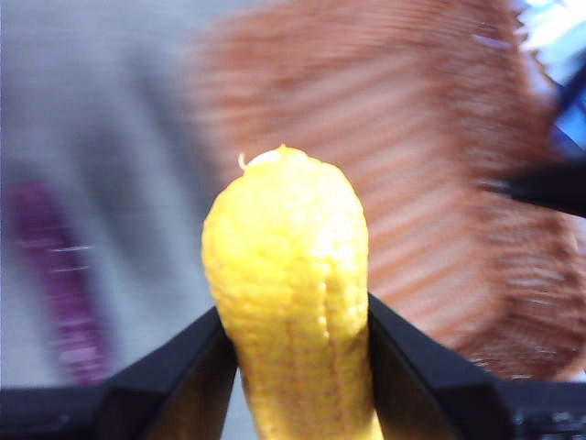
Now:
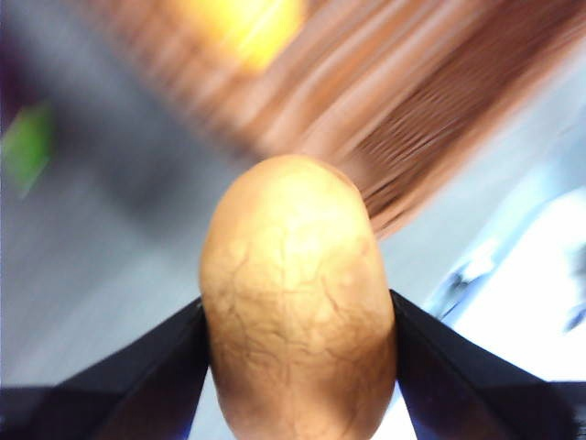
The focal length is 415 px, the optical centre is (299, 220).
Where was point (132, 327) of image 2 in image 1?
out of view
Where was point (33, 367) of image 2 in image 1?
out of view
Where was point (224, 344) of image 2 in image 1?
moved
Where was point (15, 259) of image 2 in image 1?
out of view
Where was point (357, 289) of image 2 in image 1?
moved
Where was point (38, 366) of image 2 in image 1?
out of view
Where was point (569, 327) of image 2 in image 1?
out of view
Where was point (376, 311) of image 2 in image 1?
moved
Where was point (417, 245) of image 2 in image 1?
out of view
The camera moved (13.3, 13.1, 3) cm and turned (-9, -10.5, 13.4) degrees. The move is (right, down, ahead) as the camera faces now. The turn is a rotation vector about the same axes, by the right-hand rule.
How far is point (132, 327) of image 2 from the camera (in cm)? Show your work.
Match in image 1: out of view, so can't triangulate
Estimated depth ≈ 27.4 cm
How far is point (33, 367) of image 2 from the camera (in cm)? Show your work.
Match in image 1: out of view, so can't triangulate
Estimated depth ≈ 25.1 cm
